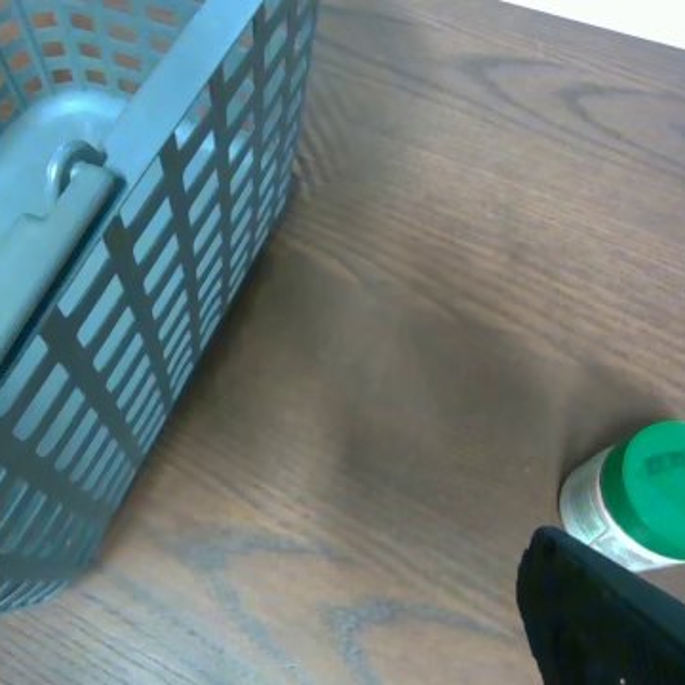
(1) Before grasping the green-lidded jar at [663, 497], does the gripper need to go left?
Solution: No
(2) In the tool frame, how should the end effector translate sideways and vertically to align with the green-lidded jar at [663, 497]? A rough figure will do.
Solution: Right 196mm; down 126mm
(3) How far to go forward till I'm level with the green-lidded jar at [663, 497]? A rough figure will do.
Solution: Approx. 164mm
